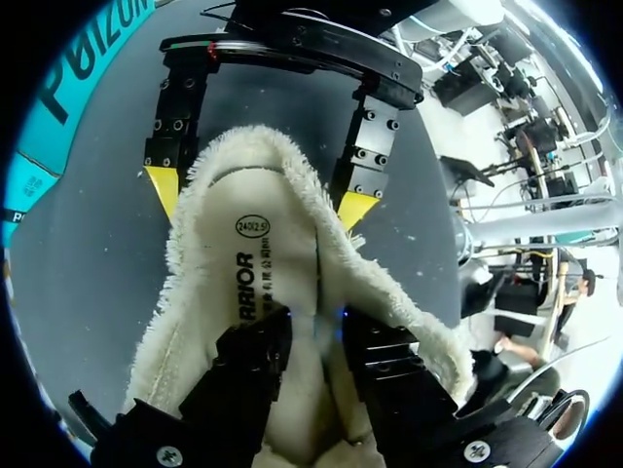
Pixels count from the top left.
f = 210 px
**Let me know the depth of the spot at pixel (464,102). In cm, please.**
125.6cm.

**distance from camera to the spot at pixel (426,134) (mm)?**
The camera is 183mm from the spot at pixel (426,134).

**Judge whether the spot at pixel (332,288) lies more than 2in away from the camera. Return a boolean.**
True

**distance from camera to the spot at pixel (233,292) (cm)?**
9.8cm from the camera.

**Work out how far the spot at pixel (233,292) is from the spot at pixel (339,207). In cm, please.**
approx 7.0cm

